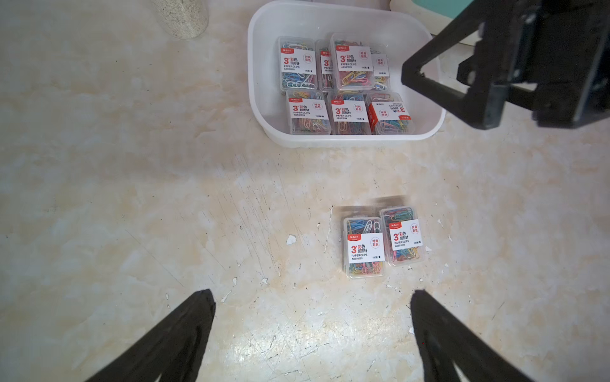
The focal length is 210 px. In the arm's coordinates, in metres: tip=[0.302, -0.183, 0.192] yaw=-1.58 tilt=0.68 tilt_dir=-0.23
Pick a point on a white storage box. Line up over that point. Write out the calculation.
White storage box: at (310, 20)
Where the gripper would land: (281, 257)
Gap right in the image ~ 0.027 m
Gap up in the image ~ 0.275 m
Image right, in the arm's axes = (cos(yaw), sin(yaw)) = (cos(-1.58), sin(-1.58)) = (-0.009, -1.000)
Image up, in the arm's axes = (-sin(yaw), cos(yaw)) = (1.000, -0.009)
Move = gap right * image right + gap up * image up = 0.027 * (-0.009, -1.000) + 0.275 * (1.000, -0.009) = (0.275, -0.029) m
Target = tip + move = (0.302, -0.183) + (0.275, -0.029) = (0.577, -0.212) m
Distance to move = sqrt(0.275**2 + (-0.029)**2) = 0.277 m
Lined up before moving (within 0.02 m)? 0.277 >= 0.02, so no
